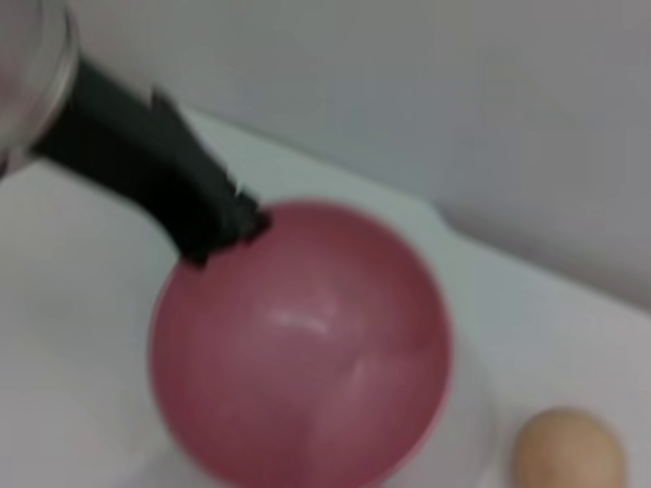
- Let me check the distance from the spot at [17, 467] to the spot at [365, 134]. (in mm)
- 370mm
- Say whether the spot at [365, 134] is located less than 300mm from the camera that shot this. Answer yes or no.
- no
- Measure how far the spot at [607, 122] and the spot at [114, 293] are from each other. (in mm)
- 389mm
- How far away does the spot at [494, 469] sit from the point where this was shot in mm?
- 366mm
- For the log: distance between the spot at [345, 142] and the spot at [465, 388] in mm?
- 266mm
- For the spot at [114, 293] and the spot at [465, 388], which is farther from the camera?
- the spot at [114, 293]
